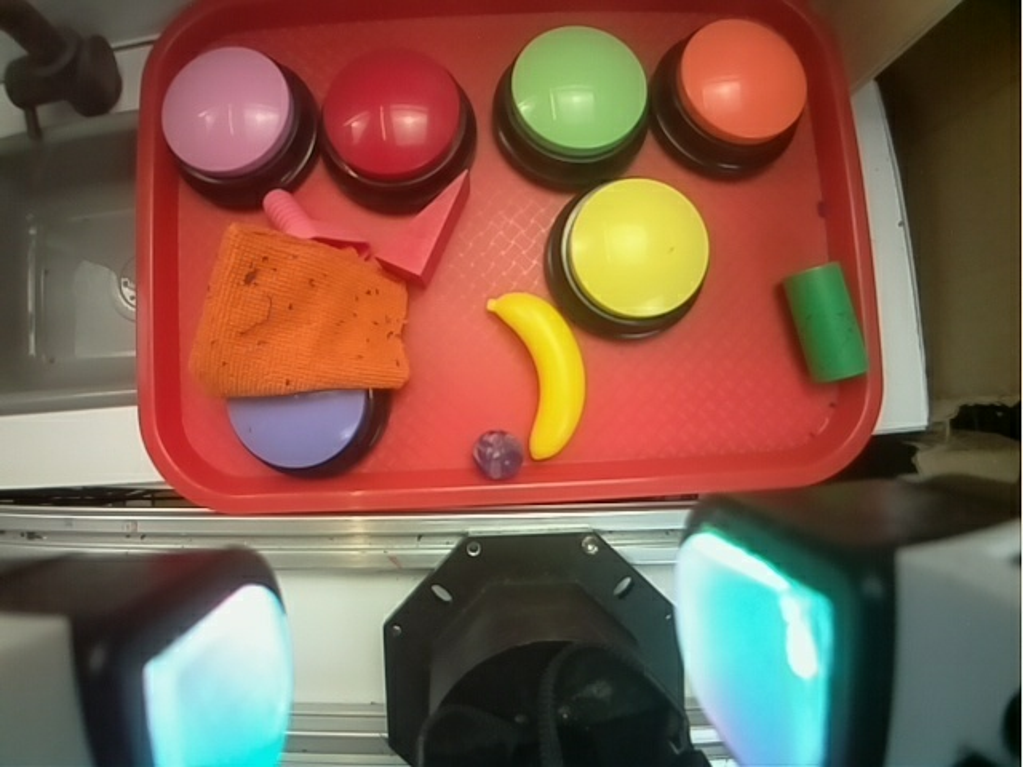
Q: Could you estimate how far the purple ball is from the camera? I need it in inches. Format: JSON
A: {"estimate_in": 11}
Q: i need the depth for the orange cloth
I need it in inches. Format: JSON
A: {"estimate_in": 9}
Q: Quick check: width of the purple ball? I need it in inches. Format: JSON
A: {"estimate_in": 1}
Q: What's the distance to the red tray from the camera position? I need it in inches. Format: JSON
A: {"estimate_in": 11}
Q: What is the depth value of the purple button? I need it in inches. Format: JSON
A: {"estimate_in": 10}
